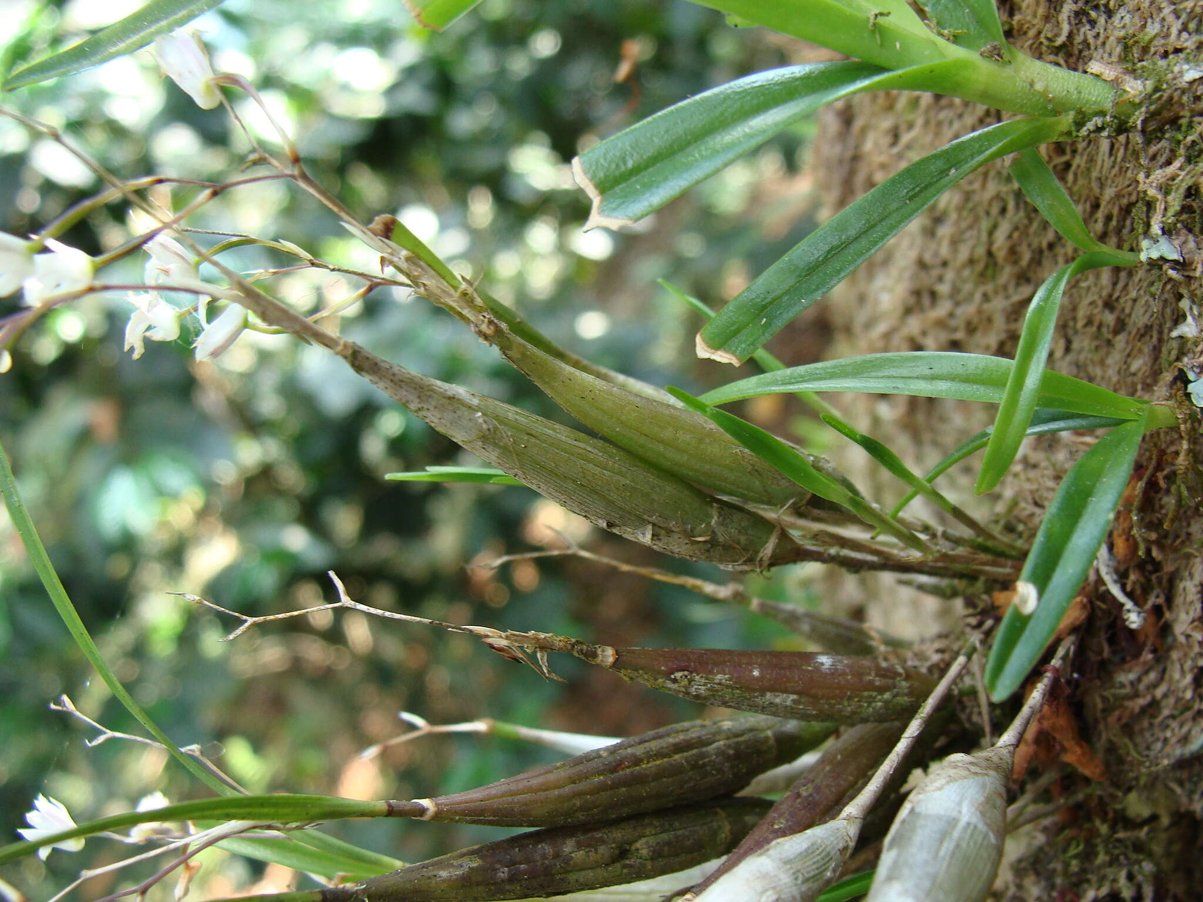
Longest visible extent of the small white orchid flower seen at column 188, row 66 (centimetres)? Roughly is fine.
1 centimetre.

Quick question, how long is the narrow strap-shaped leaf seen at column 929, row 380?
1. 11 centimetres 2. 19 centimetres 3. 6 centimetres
3. 6 centimetres

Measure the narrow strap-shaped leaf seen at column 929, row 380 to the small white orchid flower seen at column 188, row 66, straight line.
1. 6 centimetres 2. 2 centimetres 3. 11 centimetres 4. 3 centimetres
3. 11 centimetres

